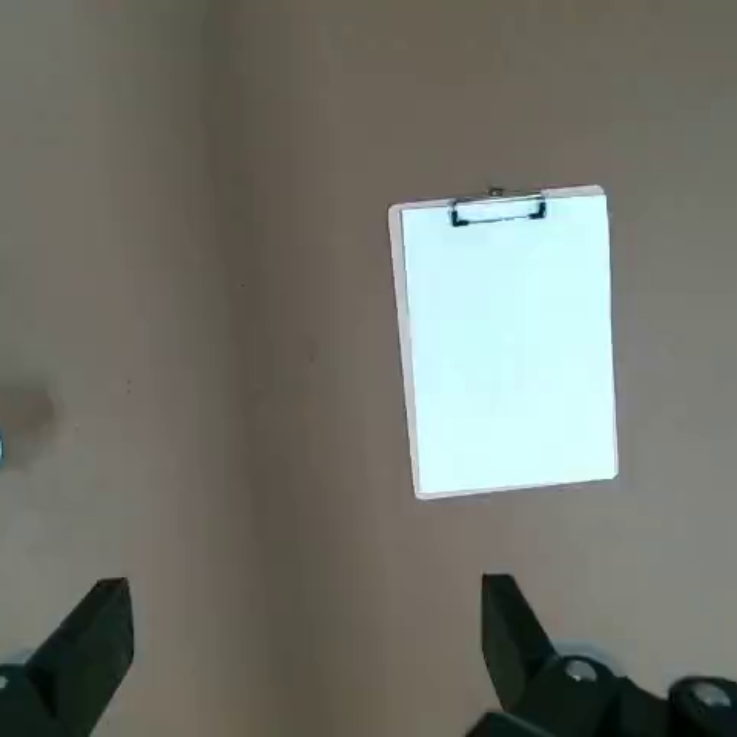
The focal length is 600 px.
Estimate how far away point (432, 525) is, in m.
0.636
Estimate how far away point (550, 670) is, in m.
0.097
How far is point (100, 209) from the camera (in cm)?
59.2
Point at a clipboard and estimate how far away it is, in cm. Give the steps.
Pixel: (501, 272)
Opposite edges: (496, 189), (520, 487)
Size in pixels = sqrt((520 - 496)^2 + (487 - 189)^2) = 299 px
Physical size: about 31.1 cm
Depth = focal length * physical size / size in pixels = 600 * 31.1 / 299 = 62.4 cm
